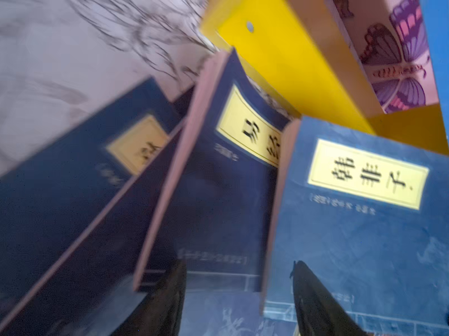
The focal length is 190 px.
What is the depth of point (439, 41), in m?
0.128
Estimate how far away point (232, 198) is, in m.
0.123
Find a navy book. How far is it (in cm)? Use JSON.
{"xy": [40, 204], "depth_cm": 8.5}
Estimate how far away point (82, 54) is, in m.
0.115
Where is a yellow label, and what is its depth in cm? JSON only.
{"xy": [347, 169], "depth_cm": 14.3}
